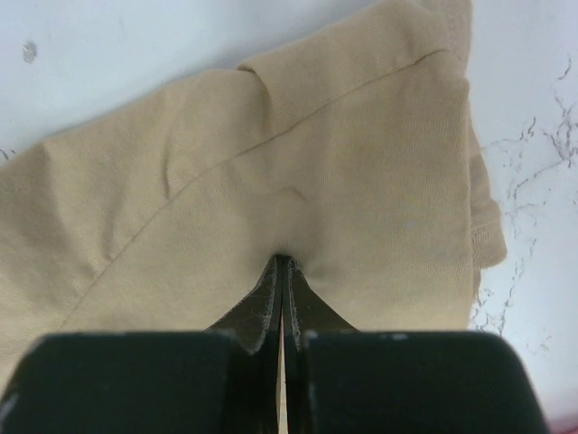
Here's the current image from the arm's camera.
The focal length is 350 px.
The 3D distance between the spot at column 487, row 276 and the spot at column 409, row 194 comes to 64 millimetres.
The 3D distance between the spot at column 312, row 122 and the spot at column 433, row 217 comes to 62 millimetres.
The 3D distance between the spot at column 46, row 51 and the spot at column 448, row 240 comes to 164 millimetres.
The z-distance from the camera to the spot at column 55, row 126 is 126 millimetres.
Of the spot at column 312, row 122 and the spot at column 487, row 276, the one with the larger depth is the spot at column 487, row 276.
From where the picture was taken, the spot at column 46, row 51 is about 117 millimetres away.
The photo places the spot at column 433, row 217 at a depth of 142 millimetres.
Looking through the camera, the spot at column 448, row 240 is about 146 millimetres away.
